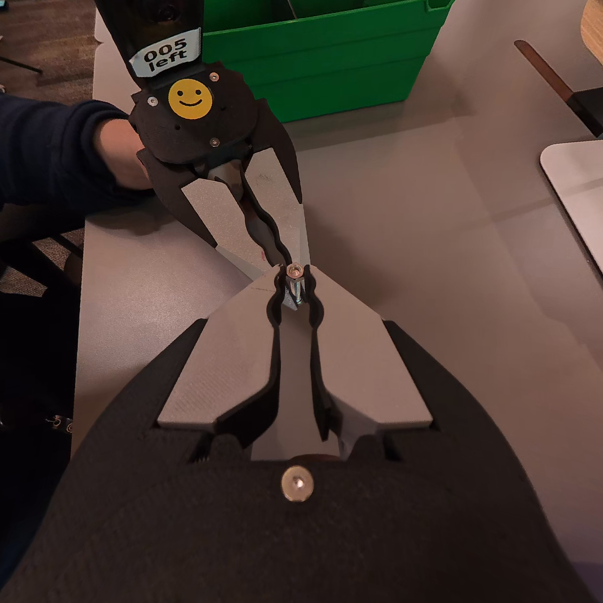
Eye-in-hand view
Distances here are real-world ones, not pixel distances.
The Euclidean distance from pixel (349, 398) to pixel (566, 295) measures 29.6 centimetres.
From the camera's viewpoint, the closer of pixel (270, 4) and pixel (344, 358) is pixel (344, 358).
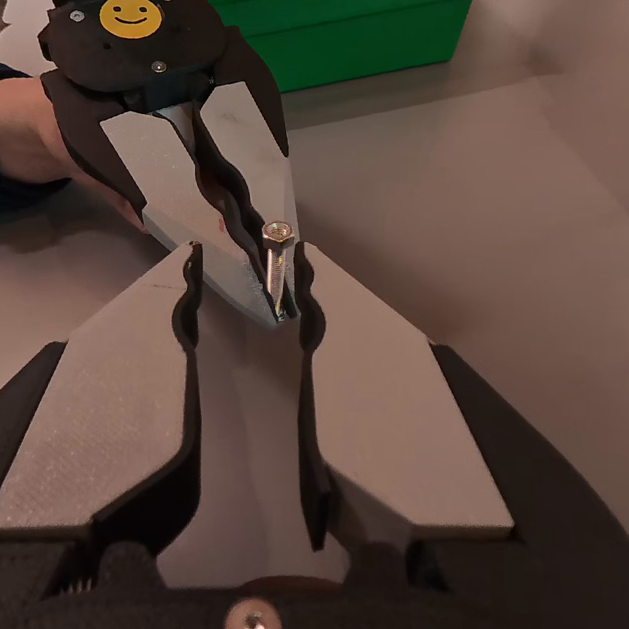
The Euclidean distance from pixel (276, 13) to pixel (561, 150) measures 21.0 centimetres.
From the camera's viewpoint, the closer of pixel (276, 13) and pixel (154, 319) is pixel (154, 319).
